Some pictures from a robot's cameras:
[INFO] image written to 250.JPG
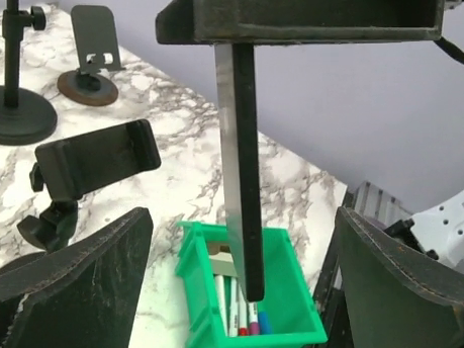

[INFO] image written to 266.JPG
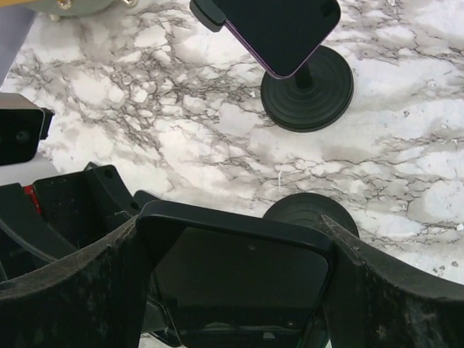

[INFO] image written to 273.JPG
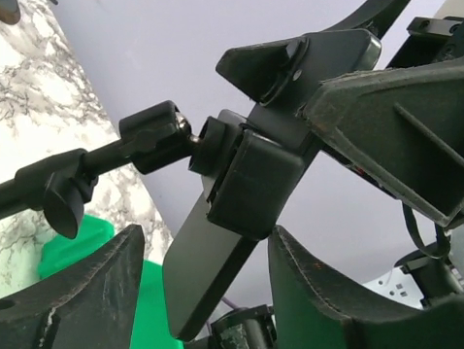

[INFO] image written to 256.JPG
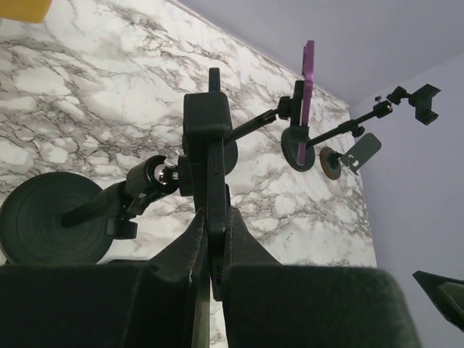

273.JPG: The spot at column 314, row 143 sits 0.14m from the camera.
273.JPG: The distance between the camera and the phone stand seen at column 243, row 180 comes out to 0.13m.
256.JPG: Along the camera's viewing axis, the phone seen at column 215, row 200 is 0.12m out.
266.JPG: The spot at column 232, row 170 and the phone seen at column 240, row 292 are 0.29m apart.
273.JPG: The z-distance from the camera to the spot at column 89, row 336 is 0.09m.
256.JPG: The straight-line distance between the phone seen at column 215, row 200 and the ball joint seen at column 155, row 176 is 0.07m.
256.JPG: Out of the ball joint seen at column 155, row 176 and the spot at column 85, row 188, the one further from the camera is the spot at column 85, row 188.
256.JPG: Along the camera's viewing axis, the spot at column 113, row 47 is 0.44m out.
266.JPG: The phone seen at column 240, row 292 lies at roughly 0.13m from the camera.
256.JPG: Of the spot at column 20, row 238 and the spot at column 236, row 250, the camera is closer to the spot at column 236, row 250.
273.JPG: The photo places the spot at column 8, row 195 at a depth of 0.14m.
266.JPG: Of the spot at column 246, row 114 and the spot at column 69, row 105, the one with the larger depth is the spot at column 69, row 105.
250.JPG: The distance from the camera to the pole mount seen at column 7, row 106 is 0.54m.
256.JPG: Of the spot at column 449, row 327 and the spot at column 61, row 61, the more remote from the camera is the spot at column 449, row 327.
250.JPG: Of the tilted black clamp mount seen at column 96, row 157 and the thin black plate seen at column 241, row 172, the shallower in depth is the thin black plate.
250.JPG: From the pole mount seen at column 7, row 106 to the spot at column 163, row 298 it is 0.33m.
